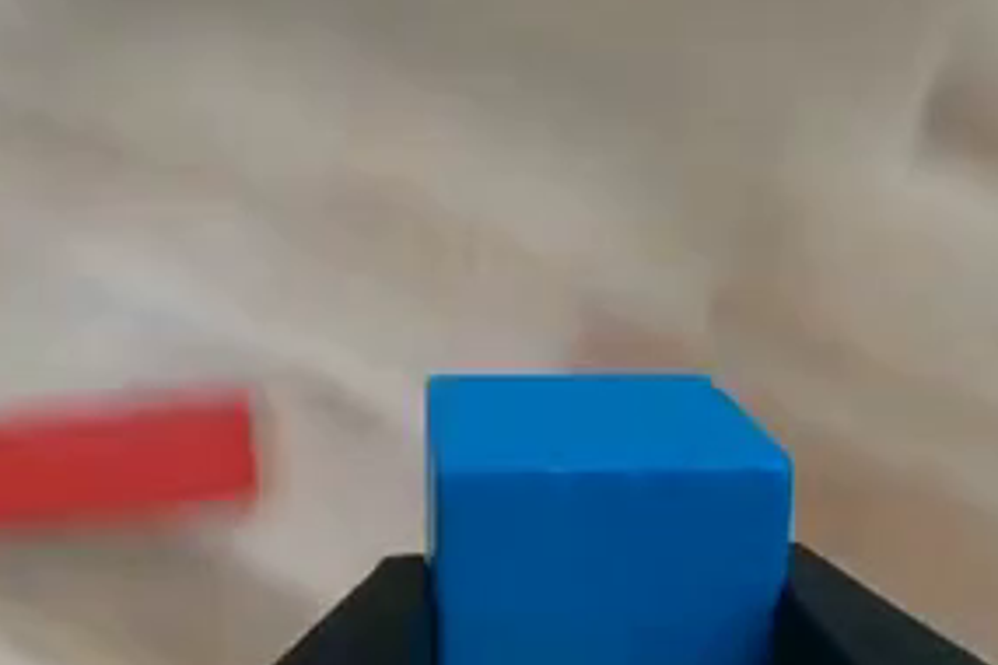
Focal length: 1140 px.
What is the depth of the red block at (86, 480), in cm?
26.8
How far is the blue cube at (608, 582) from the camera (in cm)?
9.2
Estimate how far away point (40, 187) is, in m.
0.27
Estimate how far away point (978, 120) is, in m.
0.22
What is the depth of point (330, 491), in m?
0.25
